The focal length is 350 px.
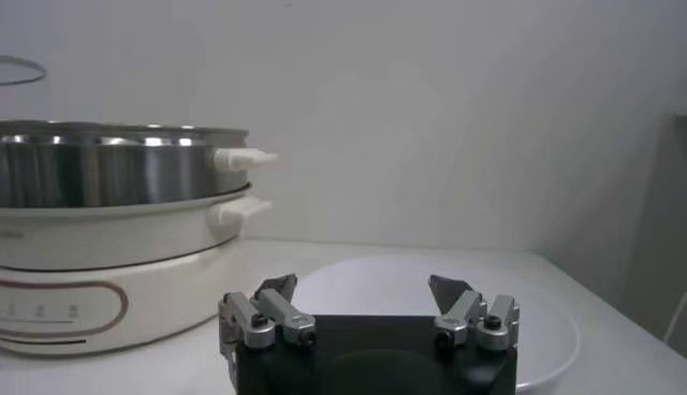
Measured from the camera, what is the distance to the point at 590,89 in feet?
2.115

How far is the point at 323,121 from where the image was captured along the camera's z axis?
0.698 m

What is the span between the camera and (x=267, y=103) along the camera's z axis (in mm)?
702

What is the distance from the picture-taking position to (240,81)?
27.49 inches

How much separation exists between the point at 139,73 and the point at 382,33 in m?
0.500

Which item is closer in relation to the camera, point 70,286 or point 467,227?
point 70,286

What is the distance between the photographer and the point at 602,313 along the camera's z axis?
0.447 metres

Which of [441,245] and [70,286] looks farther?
[441,245]

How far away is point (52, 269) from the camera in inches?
12.55

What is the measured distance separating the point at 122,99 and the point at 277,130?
1.101ft

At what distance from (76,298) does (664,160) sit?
36.43 inches

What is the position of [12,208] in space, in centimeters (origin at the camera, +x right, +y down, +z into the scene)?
(-28.6, 0.8, 29.8)

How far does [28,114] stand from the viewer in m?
0.753

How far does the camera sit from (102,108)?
2.413ft

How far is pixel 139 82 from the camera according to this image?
0.718 metres

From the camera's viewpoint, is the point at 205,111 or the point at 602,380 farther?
the point at 205,111

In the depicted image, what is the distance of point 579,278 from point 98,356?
0.808 metres

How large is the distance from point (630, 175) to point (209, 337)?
774 millimetres

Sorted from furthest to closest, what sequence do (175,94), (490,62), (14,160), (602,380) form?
1. (175,94)
2. (490,62)
3. (602,380)
4. (14,160)

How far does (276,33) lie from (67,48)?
1.458 ft

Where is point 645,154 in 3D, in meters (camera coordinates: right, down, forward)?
(0.563, -0.085, 0.658)

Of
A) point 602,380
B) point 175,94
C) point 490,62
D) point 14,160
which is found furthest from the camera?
point 175,94

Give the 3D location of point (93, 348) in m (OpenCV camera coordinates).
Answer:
(-0.240, 0.141, 0.329)
